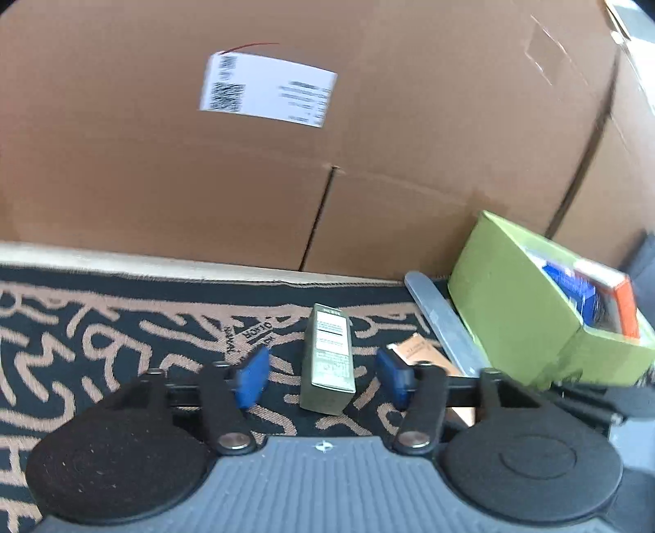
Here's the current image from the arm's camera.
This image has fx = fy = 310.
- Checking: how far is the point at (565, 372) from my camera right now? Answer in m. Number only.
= 0.154
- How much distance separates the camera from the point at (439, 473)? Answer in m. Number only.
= 0.052
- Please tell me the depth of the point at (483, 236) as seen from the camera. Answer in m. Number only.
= 0.255
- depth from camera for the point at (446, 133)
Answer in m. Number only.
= 0.202
